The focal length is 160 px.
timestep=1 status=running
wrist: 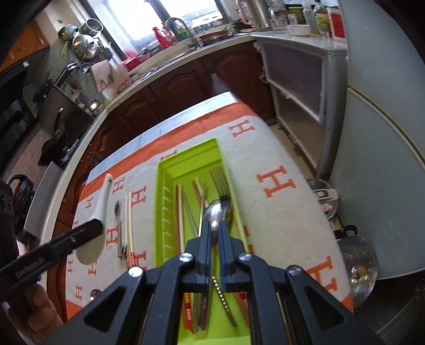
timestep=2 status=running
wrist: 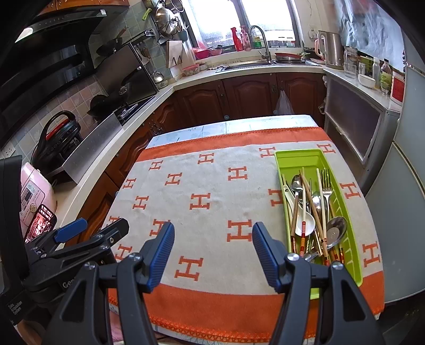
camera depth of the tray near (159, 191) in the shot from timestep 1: 10 inches
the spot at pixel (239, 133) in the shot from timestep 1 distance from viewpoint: 12 inches
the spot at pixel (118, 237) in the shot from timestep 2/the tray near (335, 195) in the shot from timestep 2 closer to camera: The spot at pixel (118, 237) in the shot from timestep 2
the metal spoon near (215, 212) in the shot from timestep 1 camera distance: 9 inches
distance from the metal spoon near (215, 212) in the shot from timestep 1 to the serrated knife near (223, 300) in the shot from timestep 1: 5 inches
